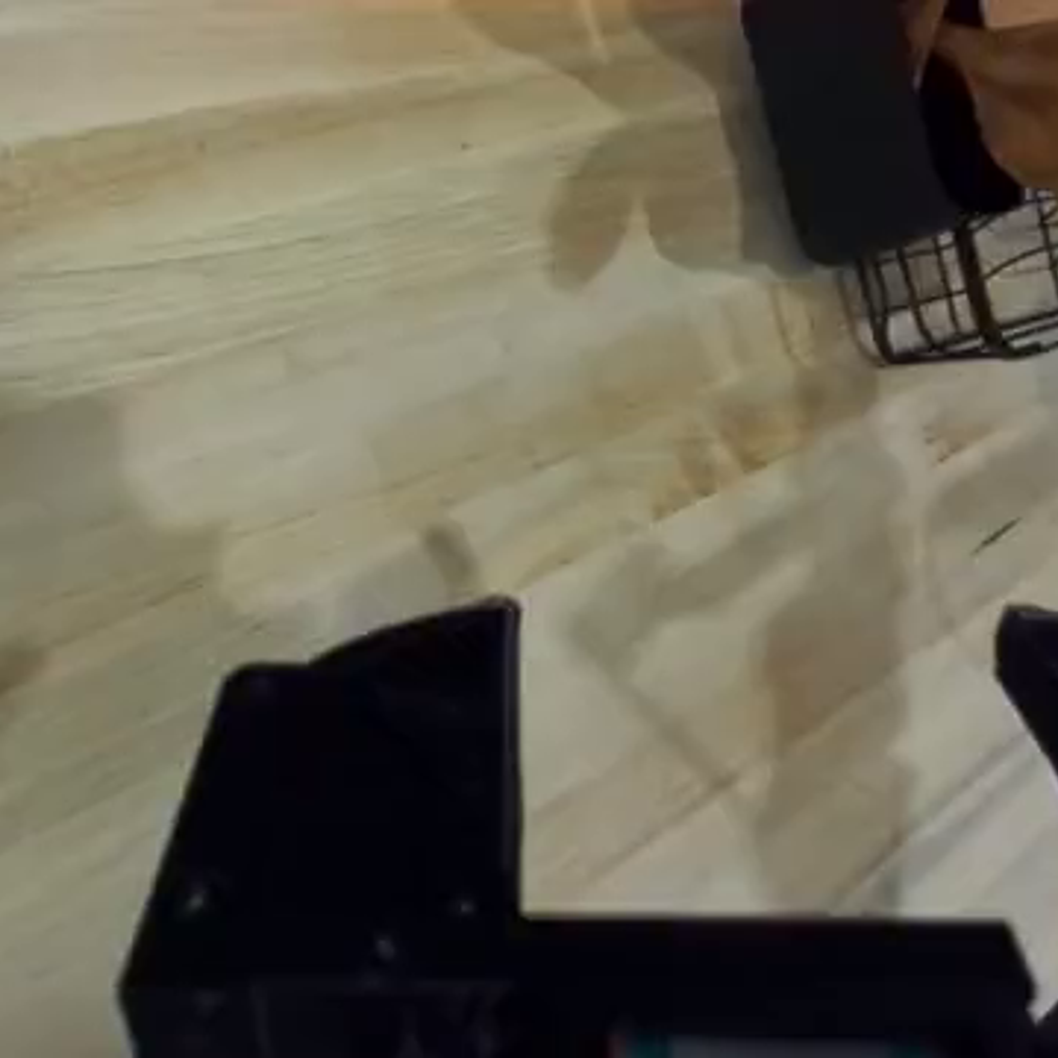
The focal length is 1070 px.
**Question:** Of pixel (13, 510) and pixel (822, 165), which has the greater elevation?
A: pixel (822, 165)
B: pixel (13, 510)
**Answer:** A: pixel (822, 165)

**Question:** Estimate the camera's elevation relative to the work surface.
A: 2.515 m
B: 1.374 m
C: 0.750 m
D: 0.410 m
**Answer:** D: 0.410 m

